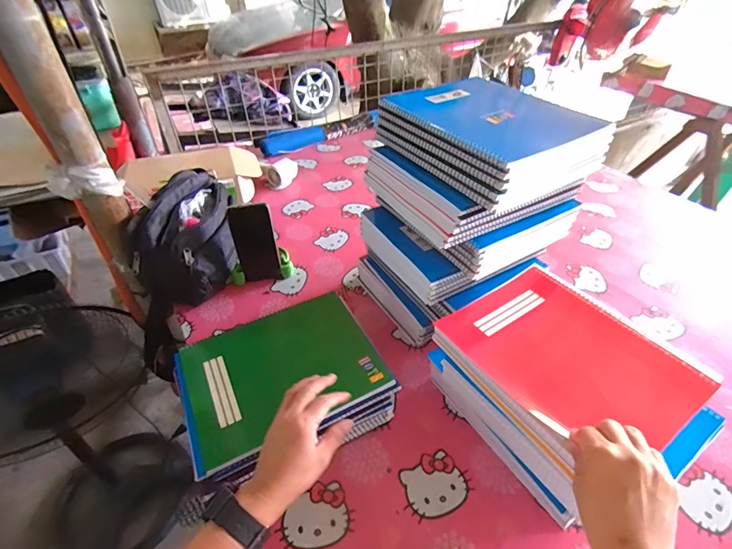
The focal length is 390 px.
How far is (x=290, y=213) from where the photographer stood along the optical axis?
3.234 ft

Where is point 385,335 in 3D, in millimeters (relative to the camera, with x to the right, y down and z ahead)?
(34, 107, 681)

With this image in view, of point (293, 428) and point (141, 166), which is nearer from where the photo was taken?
point (293, 428)

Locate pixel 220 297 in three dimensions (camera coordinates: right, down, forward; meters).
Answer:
(-0.281, 0.045, 0.760)

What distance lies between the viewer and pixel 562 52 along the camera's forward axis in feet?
5.720

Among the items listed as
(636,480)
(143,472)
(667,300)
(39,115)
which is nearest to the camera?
(636,480)

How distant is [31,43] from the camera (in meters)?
0.475

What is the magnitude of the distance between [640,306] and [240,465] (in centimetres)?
73.1

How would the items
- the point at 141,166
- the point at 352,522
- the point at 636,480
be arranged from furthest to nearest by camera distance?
the point at 141,166 > the point at 352,522 > the point at 636,480

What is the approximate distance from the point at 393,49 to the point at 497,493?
4.712ft

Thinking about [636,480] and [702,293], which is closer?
[636,480]

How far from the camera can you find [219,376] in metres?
0.537

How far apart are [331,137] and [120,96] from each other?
590mm

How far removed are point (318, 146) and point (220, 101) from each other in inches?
18.04

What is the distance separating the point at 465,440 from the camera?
0.544 m

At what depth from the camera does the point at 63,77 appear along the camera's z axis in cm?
54.0

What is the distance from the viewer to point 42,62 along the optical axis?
1.636 feet

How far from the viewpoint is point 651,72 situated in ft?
5.913

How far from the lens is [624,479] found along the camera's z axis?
0.966 ft

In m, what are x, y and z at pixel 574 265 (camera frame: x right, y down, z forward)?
(0.438, -0.018, 0.816)

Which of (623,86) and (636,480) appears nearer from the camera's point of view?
(636,480)

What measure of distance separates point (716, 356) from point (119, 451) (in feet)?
5.445

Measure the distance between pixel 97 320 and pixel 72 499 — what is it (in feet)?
2.809
